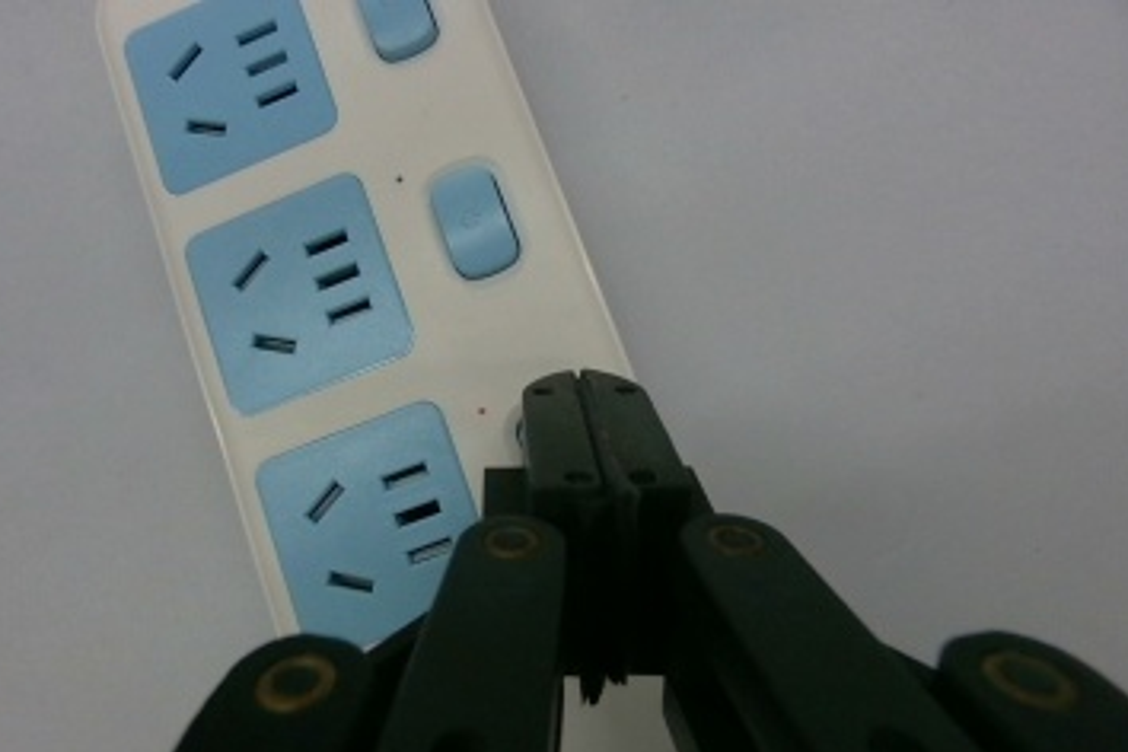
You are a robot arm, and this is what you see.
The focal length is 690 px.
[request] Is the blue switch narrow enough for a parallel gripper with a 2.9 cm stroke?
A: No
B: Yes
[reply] B
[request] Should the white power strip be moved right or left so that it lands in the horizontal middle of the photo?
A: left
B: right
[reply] B
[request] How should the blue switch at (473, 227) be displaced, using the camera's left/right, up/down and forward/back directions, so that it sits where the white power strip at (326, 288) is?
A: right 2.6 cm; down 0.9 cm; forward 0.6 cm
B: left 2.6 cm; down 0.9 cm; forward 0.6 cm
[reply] B
